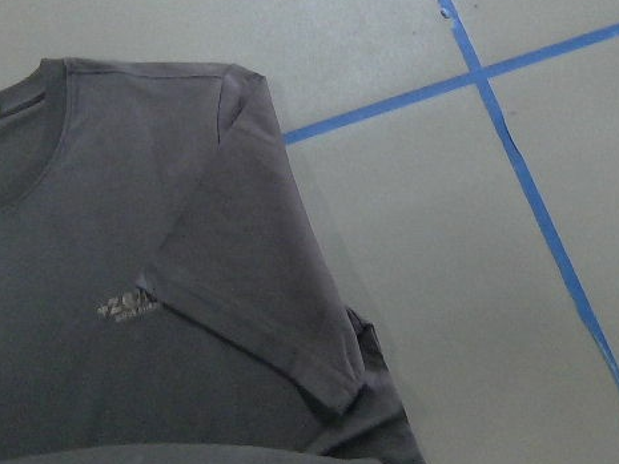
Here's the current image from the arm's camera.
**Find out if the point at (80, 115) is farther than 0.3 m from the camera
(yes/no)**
yes

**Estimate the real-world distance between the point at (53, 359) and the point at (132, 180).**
0.138 m

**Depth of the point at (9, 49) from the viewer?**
0.501 m

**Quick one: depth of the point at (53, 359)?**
0.432 m

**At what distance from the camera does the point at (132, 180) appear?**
0.463 m

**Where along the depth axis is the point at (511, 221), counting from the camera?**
0.436 m

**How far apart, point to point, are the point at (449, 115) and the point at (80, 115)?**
0.285 m

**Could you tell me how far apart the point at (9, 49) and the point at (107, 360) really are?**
0.270 m

